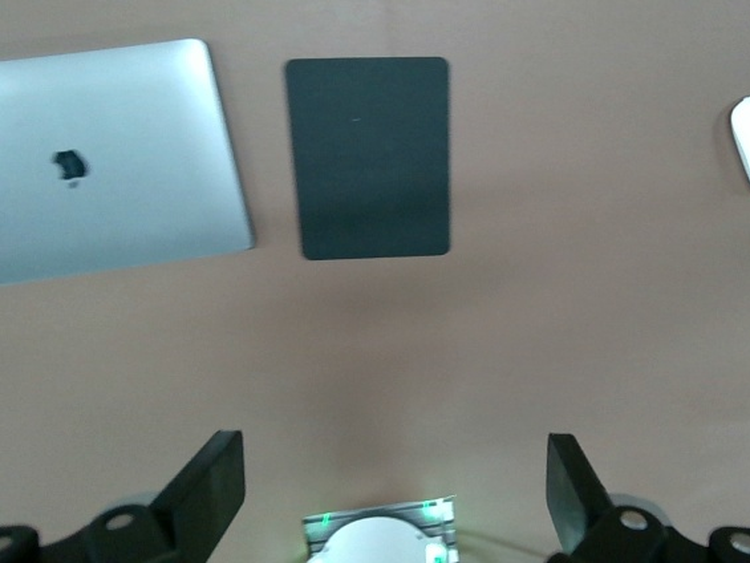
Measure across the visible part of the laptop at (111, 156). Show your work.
Real size ≈ 21.2 cm
Edge pixels: (97, 51), (127, 265)
Apparent size = √((127 − 97)² + (265 − 51)²) = 216 px
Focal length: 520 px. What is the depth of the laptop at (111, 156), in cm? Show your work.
Distance from the camera = focal length × real size ÷ apparent size = 520 × 21.2 ÷ 216 = 51.0 cm
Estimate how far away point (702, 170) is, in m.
0.571
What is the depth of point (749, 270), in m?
0.616
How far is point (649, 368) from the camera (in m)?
0.649
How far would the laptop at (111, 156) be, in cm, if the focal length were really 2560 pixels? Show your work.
Distance from the camera = focal length × real size ÷ apparent size = 2560 × 21.2 ÷ 216 = 251.3 cm
